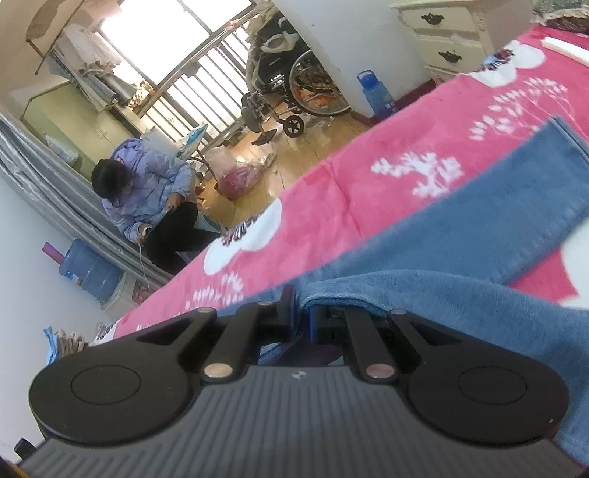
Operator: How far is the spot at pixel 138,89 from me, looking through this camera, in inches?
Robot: About 86.2 in from the camera.
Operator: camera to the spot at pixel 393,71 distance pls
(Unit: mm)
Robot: Estimated at 998 mm.
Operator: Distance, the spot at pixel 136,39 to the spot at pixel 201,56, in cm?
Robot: Best guess: 79.2 cm.
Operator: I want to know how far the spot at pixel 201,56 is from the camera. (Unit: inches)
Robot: It's 82.1 in away.
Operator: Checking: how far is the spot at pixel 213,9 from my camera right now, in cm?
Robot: Estimated at 184.6 cm.
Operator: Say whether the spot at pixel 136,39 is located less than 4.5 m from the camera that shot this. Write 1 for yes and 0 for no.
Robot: 1
